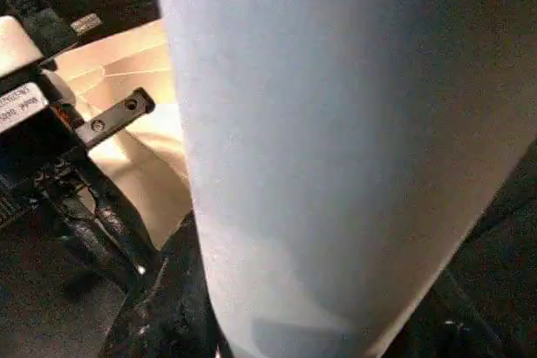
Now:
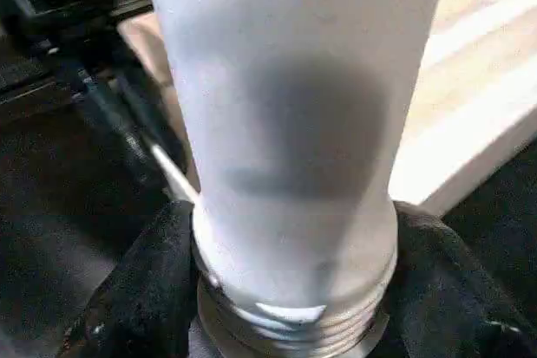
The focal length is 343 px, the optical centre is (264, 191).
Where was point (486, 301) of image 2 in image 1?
on the gripper
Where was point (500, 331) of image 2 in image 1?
on the gripper
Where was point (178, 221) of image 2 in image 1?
on the gripper
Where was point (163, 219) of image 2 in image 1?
on the gripper
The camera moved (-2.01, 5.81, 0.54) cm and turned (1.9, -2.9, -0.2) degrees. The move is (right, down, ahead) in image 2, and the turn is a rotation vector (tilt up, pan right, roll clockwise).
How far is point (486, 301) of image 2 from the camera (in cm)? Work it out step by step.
In image 1: it moves with the camera, so can't triangulate
Depth ≈ 6.2 cm
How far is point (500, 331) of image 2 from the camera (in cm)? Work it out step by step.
In image 1: it moves with the camera, so can't triangulate
Depth ≈ 5.8 cm
